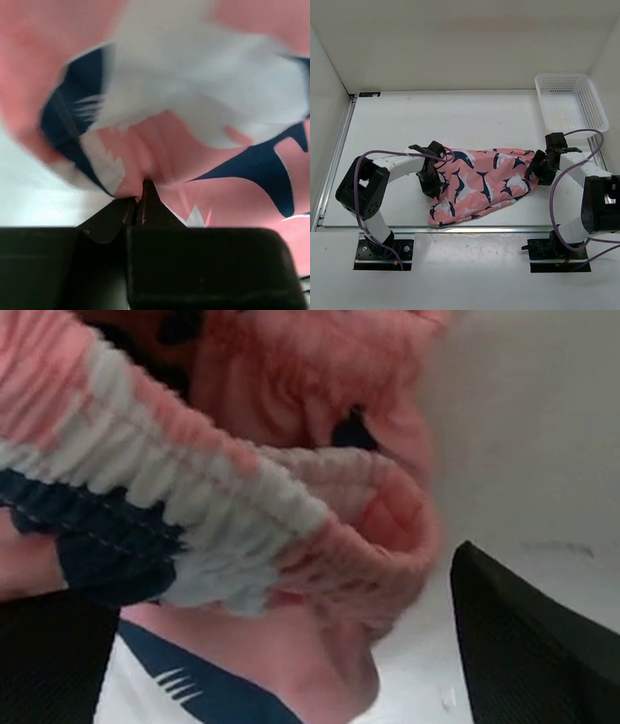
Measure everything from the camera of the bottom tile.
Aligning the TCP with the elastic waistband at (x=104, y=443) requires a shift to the left.
